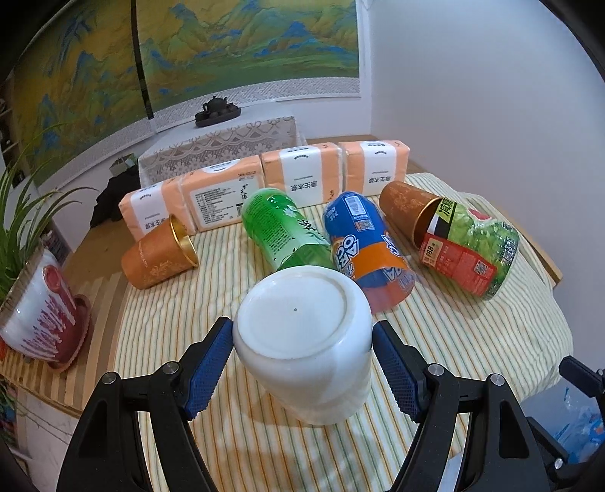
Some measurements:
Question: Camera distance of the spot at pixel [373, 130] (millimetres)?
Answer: About 1562mm from the camera.

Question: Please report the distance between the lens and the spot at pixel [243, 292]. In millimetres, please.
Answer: 237mm from the camera.

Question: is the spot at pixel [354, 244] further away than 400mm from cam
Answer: no

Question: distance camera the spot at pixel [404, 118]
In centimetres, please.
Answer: Roughly 113.8cm.

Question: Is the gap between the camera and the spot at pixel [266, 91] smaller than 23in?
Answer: no

